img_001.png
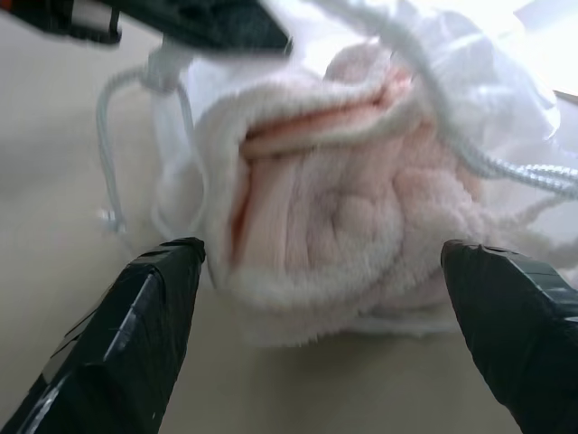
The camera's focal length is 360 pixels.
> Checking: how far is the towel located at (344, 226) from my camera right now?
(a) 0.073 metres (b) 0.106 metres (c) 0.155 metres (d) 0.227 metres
b
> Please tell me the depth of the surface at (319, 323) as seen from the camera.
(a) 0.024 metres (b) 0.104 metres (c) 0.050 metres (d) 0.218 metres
b
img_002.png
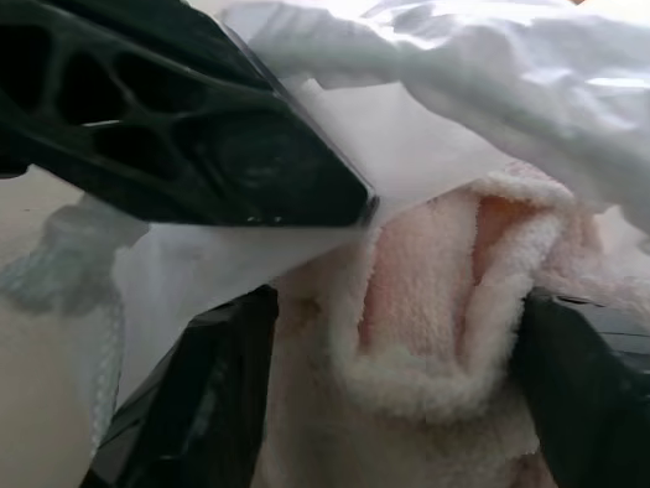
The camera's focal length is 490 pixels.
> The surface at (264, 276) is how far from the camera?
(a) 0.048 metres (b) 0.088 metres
b
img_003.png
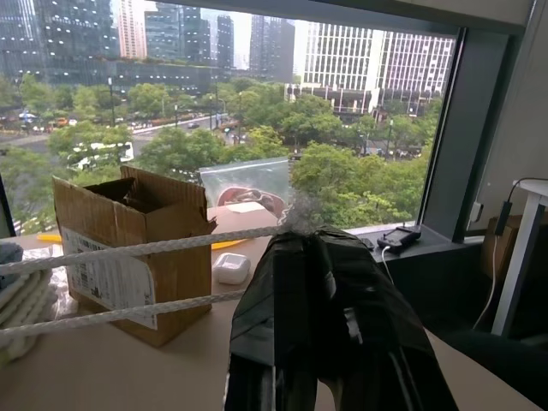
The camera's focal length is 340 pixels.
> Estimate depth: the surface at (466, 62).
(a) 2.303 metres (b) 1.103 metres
b
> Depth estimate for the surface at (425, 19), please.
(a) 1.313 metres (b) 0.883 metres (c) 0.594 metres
b
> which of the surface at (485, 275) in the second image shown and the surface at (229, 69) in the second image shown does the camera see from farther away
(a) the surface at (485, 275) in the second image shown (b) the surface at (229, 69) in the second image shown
a
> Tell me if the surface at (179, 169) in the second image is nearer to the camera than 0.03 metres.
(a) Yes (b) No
b
